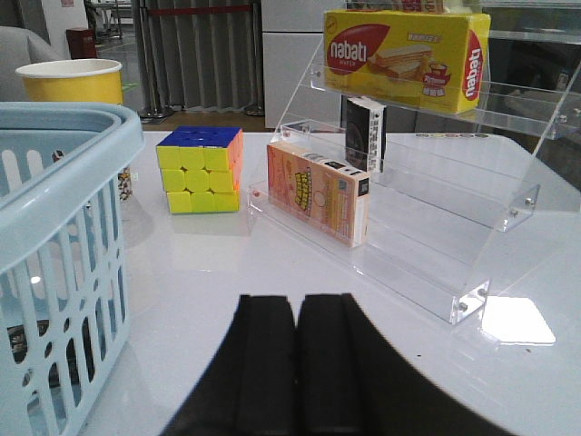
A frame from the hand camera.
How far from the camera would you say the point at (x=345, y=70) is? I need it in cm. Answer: Somewhere near 54.1 cm.
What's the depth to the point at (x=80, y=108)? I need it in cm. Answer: Looks like 32.5 cm.
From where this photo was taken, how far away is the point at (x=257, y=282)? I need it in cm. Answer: It's roughly 44.1 cm from the lens.
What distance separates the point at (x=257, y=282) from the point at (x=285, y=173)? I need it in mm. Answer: 155 mm
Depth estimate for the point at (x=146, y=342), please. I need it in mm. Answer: I'd say 367 mm.
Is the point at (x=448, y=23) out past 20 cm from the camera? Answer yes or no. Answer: yes
